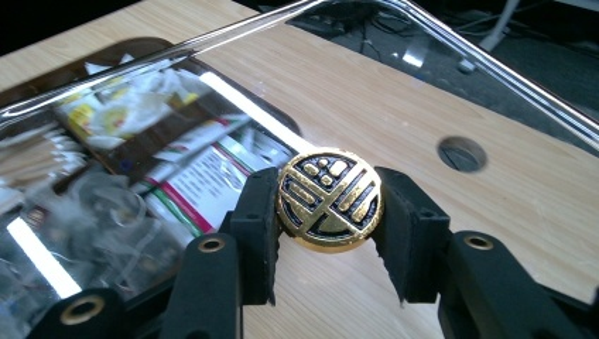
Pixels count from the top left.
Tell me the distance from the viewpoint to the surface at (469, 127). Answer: ~33.9 cm
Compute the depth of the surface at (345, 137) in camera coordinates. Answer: ~32.9 cm
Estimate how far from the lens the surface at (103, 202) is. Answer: ~20.7 cm
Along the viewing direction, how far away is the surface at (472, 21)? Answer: ~173.6 cm
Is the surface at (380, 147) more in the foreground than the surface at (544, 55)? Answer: yes
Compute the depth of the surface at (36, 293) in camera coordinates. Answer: ~17.6 cm
